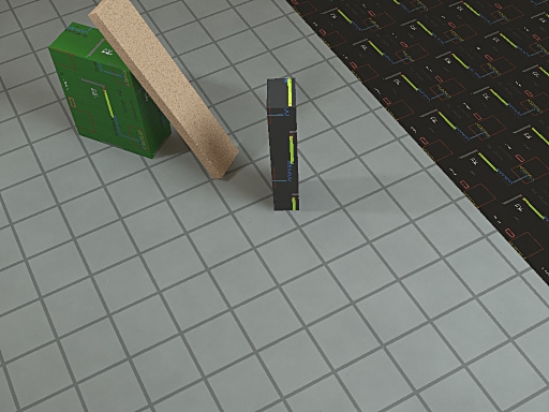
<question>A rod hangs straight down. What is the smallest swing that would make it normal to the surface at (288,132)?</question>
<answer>90 deg</answer>
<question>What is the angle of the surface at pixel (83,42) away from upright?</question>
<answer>90 deg</answer>
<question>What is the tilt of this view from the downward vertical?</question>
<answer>38 deg</answer>
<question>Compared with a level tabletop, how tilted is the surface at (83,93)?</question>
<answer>90 deg</answer>
